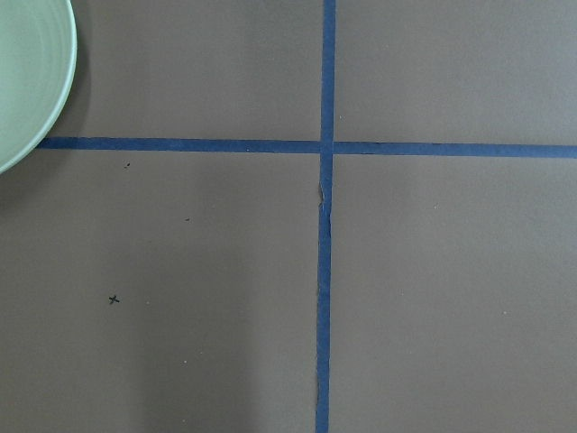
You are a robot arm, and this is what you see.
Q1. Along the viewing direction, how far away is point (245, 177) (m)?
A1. It's roughly 0.338 meters from the lens.

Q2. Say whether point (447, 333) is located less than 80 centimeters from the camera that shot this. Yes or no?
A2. yes

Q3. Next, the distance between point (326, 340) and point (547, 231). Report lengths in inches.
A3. About 7.9 inches.

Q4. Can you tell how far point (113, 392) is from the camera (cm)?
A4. Point (113, 392) sits about 33.1 centimeters away.

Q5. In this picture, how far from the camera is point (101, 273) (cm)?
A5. 33.4 centimeters or so.

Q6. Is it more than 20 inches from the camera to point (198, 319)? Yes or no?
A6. no

